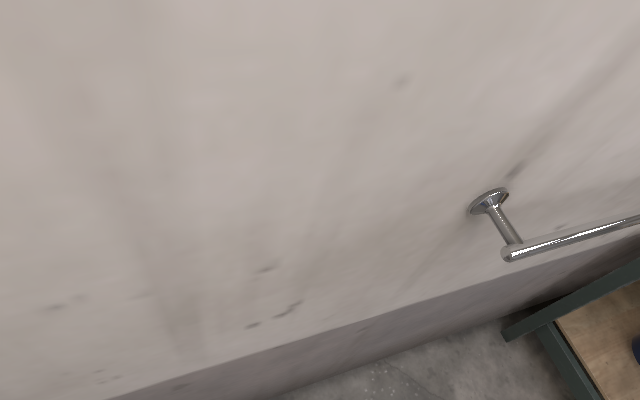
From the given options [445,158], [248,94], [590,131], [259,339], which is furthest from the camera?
[259,339]

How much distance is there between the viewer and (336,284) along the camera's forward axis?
53.2cm

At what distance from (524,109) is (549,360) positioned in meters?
1.547

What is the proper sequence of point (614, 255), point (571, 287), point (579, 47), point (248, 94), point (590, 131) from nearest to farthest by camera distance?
point (248, 94)
point (579, 47)
point (590, 131)
point (614, 255)
point (571, 287)

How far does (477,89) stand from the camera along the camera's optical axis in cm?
27.7

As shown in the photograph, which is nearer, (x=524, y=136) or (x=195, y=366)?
(x=524, y=136)

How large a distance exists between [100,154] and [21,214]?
2.55 inches

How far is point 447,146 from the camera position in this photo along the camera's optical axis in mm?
329

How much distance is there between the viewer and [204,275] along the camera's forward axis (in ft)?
1.231

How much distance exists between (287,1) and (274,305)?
0.409 meters

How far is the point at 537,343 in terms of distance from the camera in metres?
1.555

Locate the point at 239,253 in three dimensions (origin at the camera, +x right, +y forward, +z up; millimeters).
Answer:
(-72, 362, -48)

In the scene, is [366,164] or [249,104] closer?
[249,104]

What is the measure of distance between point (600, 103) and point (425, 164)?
0.551 ft

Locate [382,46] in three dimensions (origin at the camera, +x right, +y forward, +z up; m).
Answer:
(0.033, 0.216, 0.082)

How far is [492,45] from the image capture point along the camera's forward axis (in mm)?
245

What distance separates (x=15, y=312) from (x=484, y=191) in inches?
17.40

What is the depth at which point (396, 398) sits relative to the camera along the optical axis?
134.8 centimetres

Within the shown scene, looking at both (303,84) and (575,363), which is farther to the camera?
(575,363)

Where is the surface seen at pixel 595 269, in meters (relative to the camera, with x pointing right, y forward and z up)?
(0.912, 1.343, -0.230)

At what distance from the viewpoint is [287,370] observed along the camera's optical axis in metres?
0.952

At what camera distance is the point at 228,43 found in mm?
183

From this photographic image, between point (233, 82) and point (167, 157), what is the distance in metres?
0.062
